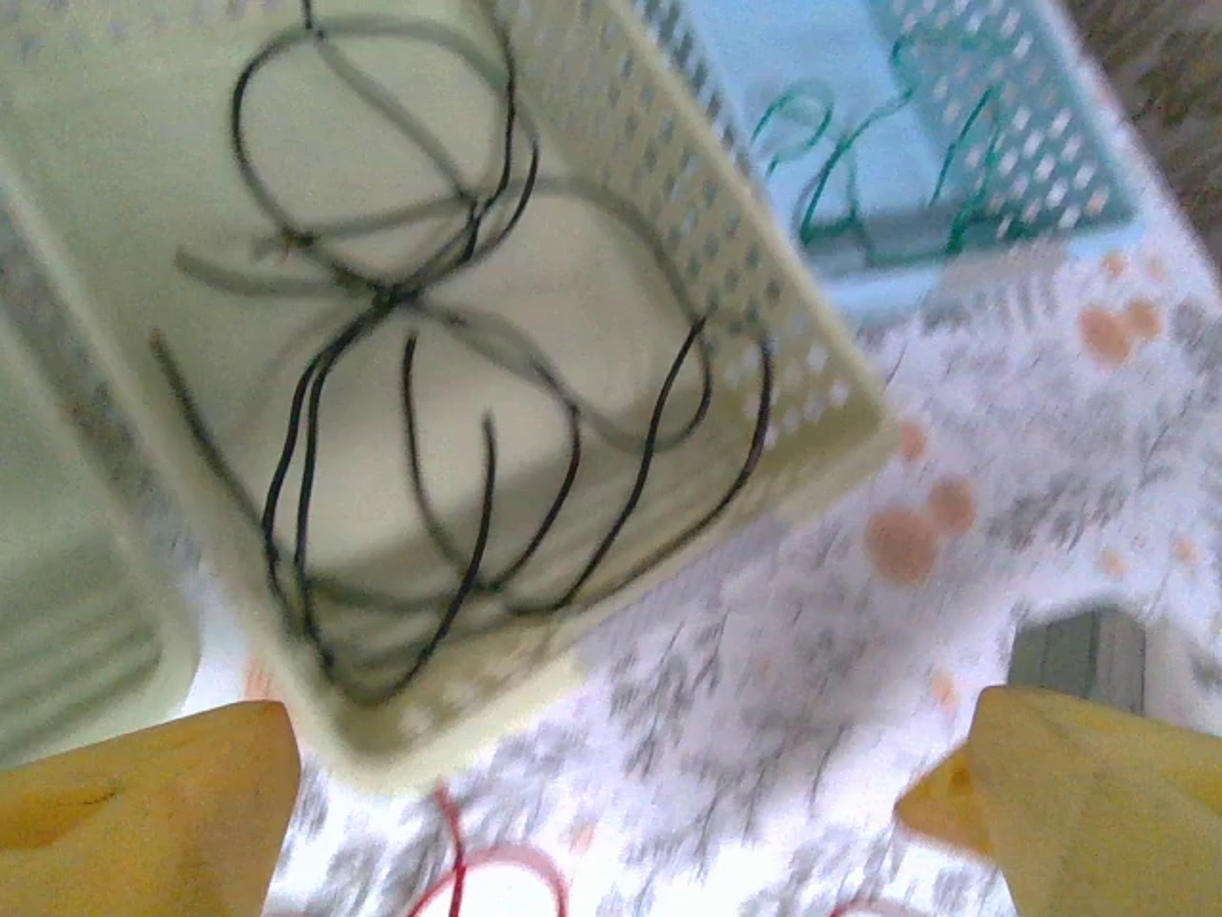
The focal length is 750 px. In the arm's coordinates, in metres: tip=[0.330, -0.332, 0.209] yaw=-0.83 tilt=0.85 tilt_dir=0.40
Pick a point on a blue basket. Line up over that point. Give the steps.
Blue basket: at (1041, 117)
Going straight down, the gripper lands at: (485, 725)
Gap right in the picture ≈ 0.269 m
Gap up in the picture ≈ 0.282 m
Picture right, in the arm's axes = (cos(yaw), sin(yaw)) = (cos(-0.83), sin(-0.83)) = (0.675, -0.738)
Picture up, in the arm's axes = (-sin(yaw), cos(yaw)) = (0.738, 0.675)
Move = gap right · picture right + gap up · picture up = 0.269 · (0.675, -0.738) + 0.282 · (0.738, 0.675) = (0.390, -0.008) m
Target = tip + move = (0.330, -0.332) + (0.390, -0.008) = (0.720, -0.340) m
Length of the move = √(0.390² + (-0.008)²) = 0.390 m
Lined up to begin with (within 0.02 m)? 0.390 ≥ 0.02, so no
